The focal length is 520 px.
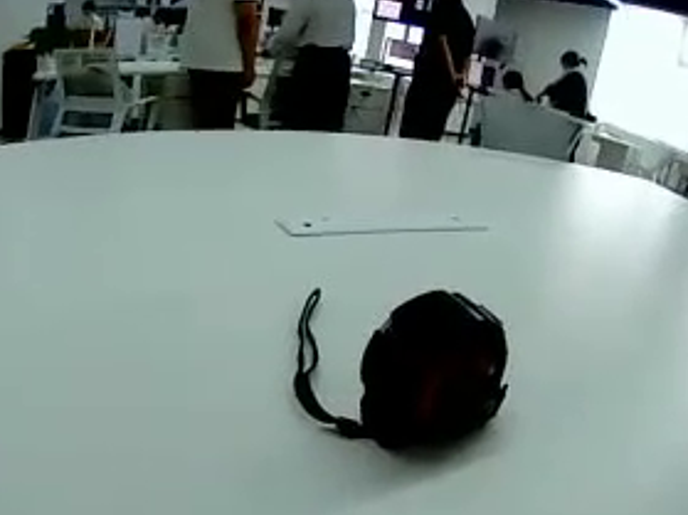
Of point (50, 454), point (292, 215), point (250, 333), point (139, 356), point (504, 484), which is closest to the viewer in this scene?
point (50, 454)

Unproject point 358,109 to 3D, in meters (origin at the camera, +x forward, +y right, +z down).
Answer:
(3.572, 0.095, -1.049)

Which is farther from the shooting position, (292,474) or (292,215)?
(292,215)

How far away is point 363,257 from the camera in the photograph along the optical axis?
0.54 meters

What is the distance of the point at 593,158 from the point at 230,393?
20.084ft

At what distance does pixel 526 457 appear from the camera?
0.951 feet

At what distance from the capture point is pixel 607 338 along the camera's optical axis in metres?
0.46

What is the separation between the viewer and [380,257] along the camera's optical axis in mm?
546

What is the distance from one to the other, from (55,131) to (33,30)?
0.96m

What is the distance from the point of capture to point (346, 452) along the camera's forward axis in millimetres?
276

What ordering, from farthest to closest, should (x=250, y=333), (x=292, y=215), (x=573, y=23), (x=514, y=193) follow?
(x=573, y=23), (x=514, y=193), (x=292, y=215), (x=250, y=333)

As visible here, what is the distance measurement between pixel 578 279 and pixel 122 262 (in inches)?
20.40

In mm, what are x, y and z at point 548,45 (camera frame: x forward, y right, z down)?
(6432, 2754, -3052)

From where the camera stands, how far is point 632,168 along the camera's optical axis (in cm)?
549.0

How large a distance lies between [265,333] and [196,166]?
0.50 m

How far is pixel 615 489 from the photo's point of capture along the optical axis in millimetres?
269

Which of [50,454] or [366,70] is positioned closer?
[50,454]

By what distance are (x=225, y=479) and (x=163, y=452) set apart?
3.9 cm

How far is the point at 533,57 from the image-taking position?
260.76 inches

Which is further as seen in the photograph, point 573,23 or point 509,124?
point 573,23

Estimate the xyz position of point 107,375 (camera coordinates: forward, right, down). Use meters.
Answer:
(0.302, -0.152, 0.071)

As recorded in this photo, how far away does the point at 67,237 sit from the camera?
0.48 metres

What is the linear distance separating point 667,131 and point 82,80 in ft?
19.20
